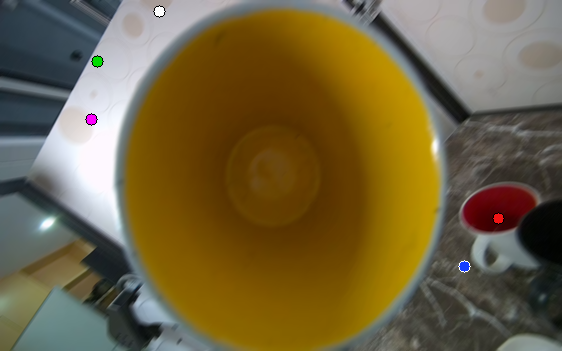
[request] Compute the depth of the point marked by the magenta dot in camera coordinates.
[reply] 60.0 cm
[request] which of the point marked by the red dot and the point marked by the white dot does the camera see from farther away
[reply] the point marked by the white dot
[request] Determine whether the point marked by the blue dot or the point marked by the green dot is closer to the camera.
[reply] the point marked by the blue dot
